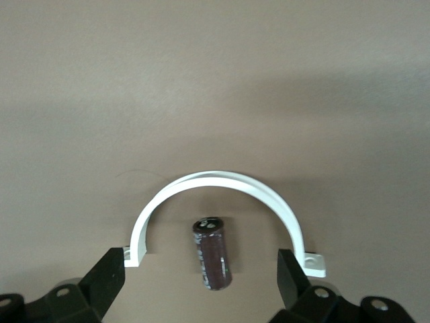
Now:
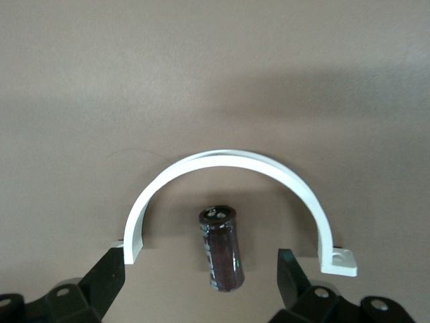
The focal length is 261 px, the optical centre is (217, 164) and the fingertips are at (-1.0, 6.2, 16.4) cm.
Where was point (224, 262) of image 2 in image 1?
[215, 265]
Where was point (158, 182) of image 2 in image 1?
[159, 198]
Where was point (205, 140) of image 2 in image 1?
[199, 163]
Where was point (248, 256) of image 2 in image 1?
[235, 260]
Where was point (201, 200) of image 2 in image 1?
[195, 212]
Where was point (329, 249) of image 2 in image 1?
[301, 254]
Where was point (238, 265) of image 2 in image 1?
[227, 268]
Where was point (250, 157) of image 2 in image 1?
[236, 178]
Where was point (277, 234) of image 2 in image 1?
[260, 242]
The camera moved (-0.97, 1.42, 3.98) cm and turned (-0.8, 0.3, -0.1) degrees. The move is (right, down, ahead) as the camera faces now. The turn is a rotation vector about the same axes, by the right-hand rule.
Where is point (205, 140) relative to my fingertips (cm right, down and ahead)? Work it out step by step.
In image 1: (199, 163)
Lens distortion: small
Corrected for the turn = (199, 163) rotated by (0.8, -0.3, 0.1) degrees = (198, 159)
Parallax in y = 159 - 140 = 19 px
Pixels from centre = 159 - 164 = -5 px
Depth = (focal length * move down - pixels from centre * move ahead) / parallax = (261 * 1.42 - (-5) * 3.98) / 19 = (370.62 - (-19.9)) / 19 = 390.52 / 19 = 20.6 cm
Right of the camera = (x - centre x) * depth / focal length = (205 - 217) * 20.6 / 261 = -0.9 cm
Down from the camera = (y - centre y) * depth / focal length = (140 - 164) * 20.6 / 261 = -1.9 cm
Offset = (right, down, depth) - fingertips = (-0.9, -1.9, 20.6) - (-1.0, 6.2, 16.4) = (0.1, -8.1, 4.2) cm
Would closing now pinch that exact spot? no
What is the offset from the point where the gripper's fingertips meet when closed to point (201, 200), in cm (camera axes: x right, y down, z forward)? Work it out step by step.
In image 1: (195, 212)
Lens distortion: small
Corrected for the turn = (195, 212) rotated by (0.8, -0.3, 0.1) degrees = (194, 208)
Parallax in y = 208 - 200 = 8 px, too small to triangulate
Estimated depth ≈ 21.5 cm
Right of the camera = (x - centre x) * depth / focal length = (201 - 217) * 21.5 / 261 = -1.3 cm
Down from the camera = (y - centre y) * depth / focal length = (200 - 164) * 21.5 / 261 = 3.0 cm
Offset = (right, down, depth) - fingertips = (-1.3, 3.0, 21.5) - (-1.0, 6.2, 16.4) = (-0.3, -3.2, 5.1) cm
Would closing now pinch that exact spot? no
